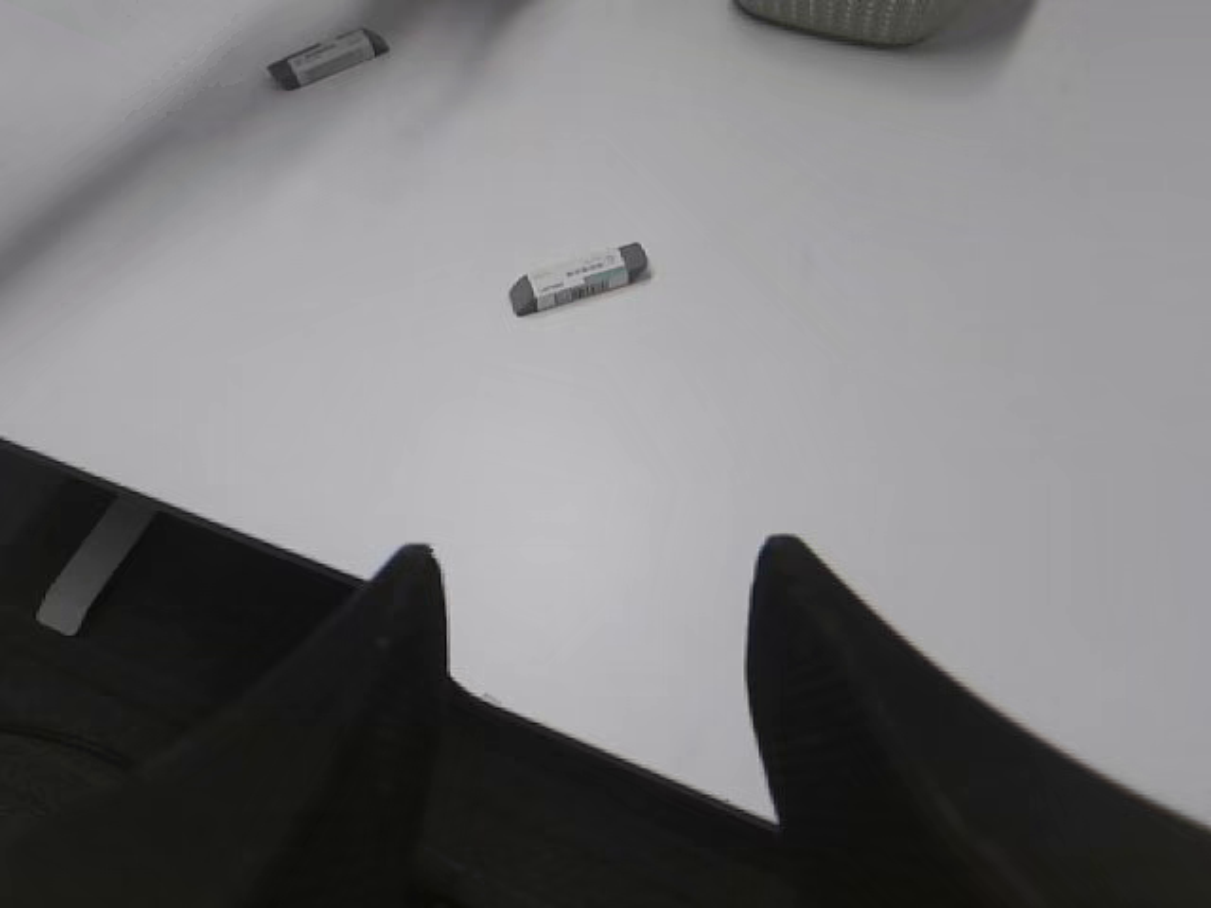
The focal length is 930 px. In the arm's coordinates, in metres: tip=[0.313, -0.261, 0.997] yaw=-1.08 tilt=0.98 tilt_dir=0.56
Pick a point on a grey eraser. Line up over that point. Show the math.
Grey eraser: pixel (523, 297)
Going straight down, the gripper lands at: (660, 840)
Gap right in the picture: about -0.050 m
Gap up in the picture: about 0.223 m
Picture right, in the arm's axes = (cos(yaw), sin(yaw)) = (cos(-1.08), sin(-1.08)) = (0.471, -0.882)
Picture up, in the arm's axes = (-sin(yaw), cos(yaw)) = (0.882, 0.471)
Move = gap right * picture right + gap up * picture up = -0.050 * (0.471, -0.882) + 0.223 * (0.882, 0.471) = (0.173, 0.149) m
Target = tip + move = (0.313, -0.261) + (0.173, 0.149) = (0.486, -0.112) m
Length of the move = sqrt(0.173^2 + 0.149^2) = 0.228 m
Lined up to begin with (within 0.02 m)? 0.228 >= 0.02, so no
